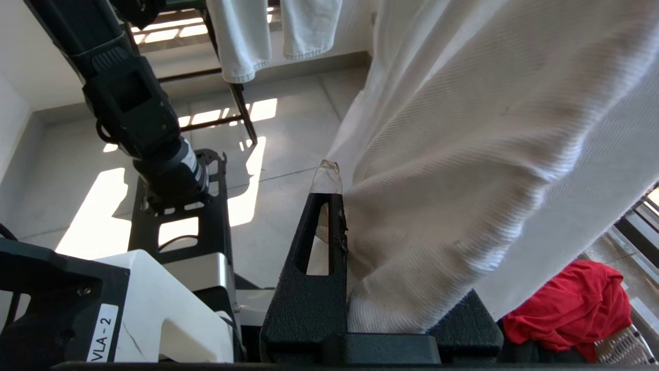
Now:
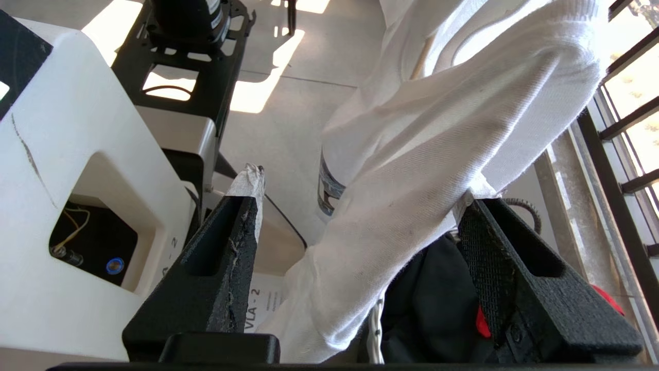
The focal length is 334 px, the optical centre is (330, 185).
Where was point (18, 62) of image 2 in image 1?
[117, 289]
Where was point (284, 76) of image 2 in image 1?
[262, 180]
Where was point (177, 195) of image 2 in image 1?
[217, 326]
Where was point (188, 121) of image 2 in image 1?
[203, 261]
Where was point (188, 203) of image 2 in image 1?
[226, 328]
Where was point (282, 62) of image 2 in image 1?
[256, 168]
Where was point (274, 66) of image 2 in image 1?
[250, 175]
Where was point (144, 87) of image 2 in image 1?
[159, 246]
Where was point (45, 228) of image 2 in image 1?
out of view
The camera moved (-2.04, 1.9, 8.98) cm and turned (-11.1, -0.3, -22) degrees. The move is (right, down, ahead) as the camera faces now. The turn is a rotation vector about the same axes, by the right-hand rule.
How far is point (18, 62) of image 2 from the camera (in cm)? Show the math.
In image 1: (117, 289)
Lens distortion: small
With the camera's turn undone = (117, 289) rotated by (11.1, 0.3, 22) degrees = (112, 139)
Disparity in x = 112 - 18 = 94 px
Pixels from centre = 112 - 330 = -218 px
Depth = (focal length * move right - pixels from centre * move ahead) / disparity = (334 * (-2.04) - (-218) * 8.98) / 94 = (-681.36 - (-1957.64)) / 94 = 1276.28 / 94 = 13.6 cm
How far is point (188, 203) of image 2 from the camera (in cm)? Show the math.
In image 1: (226, 328)
Lens distortion: small
With the camera's turn undone = (226, 328) rotated by (11.1, 0.3, 22) degrees = (201, 212)
Disparity in x = 201 - 188 = 13 px
Pixels from centre = 201 - 330 = -129 px
Depth = (focal length * move right - pixels from centre * move ahead) / disparity = (334 * (-2.04) - (-129) * 8.98) / 13 = (-681.36 - (-1158.42)) / 13 = 477.06 / 13 = 36.7 cm
